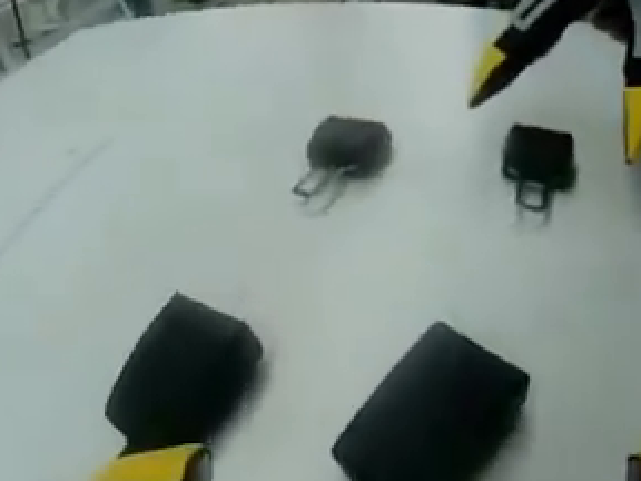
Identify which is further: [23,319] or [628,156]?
[23,319]

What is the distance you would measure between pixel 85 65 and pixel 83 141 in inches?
12.44

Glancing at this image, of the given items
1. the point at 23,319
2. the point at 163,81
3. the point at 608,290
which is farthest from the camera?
the point at 163,81

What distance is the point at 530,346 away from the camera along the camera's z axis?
8.27 inches

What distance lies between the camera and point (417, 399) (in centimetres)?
17.3

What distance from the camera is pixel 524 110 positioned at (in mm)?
375

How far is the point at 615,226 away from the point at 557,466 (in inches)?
6.61

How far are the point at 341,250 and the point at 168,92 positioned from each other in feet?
1.13

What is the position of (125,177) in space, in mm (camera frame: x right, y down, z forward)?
(-170, -53, 382)

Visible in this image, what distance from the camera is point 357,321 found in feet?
0.79

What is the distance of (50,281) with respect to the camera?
0.30m

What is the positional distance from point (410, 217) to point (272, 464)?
0.564ft

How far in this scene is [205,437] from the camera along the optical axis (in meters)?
0.20

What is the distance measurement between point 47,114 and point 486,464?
628 millimetres

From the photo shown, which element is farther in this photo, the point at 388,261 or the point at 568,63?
the point at 568,63

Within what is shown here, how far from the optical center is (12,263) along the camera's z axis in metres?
0.32

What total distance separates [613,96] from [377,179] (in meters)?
0.27

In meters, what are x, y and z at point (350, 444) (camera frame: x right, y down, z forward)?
(0.009, 0.078, 0.169)

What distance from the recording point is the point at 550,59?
45.4cm

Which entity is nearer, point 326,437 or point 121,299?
point 326,437

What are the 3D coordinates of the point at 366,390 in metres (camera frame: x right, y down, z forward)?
(0.020, 0.070, 0.210)

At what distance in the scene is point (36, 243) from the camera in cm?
33.6

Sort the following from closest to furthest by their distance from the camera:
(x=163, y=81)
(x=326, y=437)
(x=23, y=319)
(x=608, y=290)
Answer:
(x=326, y=437) → (x=608, y=290) → (x=23, y=319) → (x=163, y=81)
